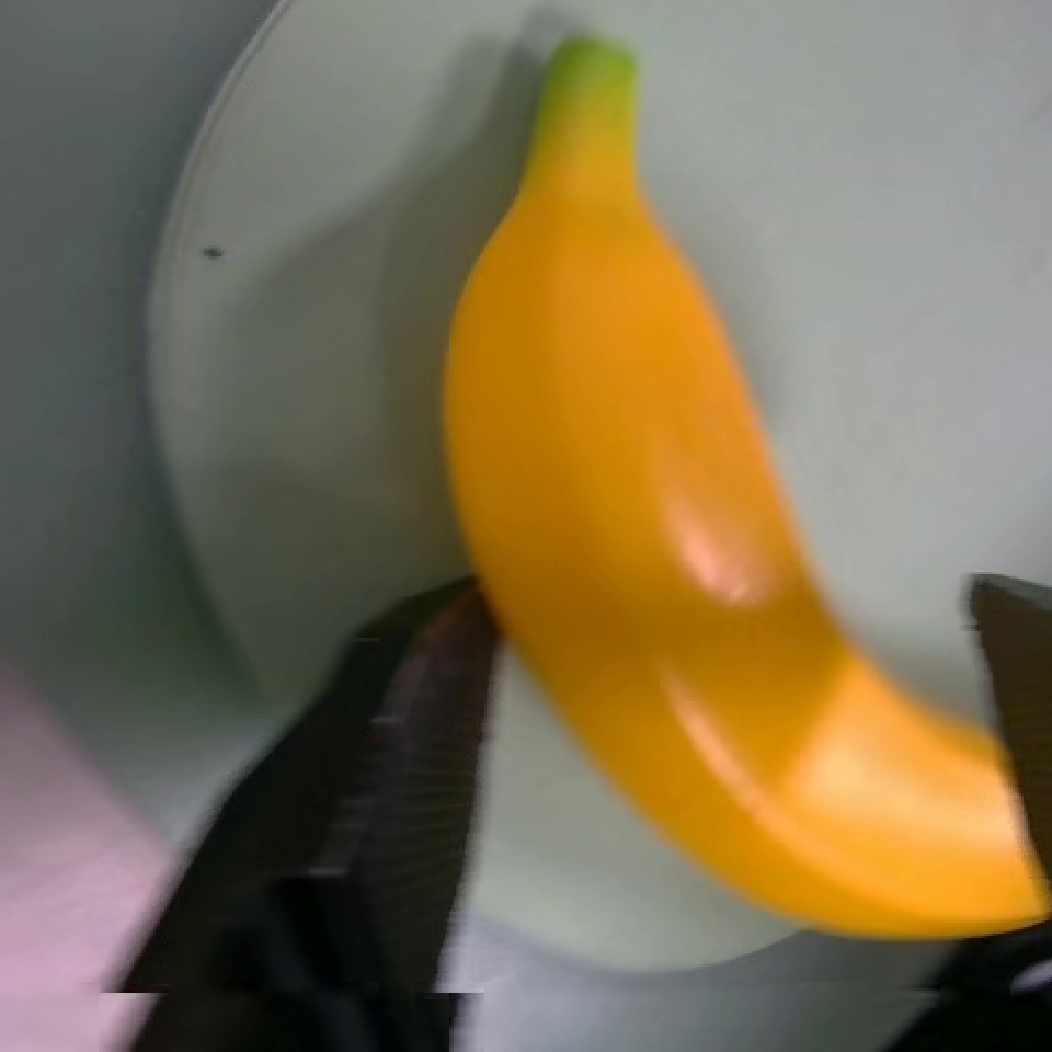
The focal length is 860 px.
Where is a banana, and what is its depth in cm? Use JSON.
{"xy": [638, 553], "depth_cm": 8.5}
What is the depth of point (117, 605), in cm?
8.4
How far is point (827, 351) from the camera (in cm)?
12.5
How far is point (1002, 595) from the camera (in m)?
0.098
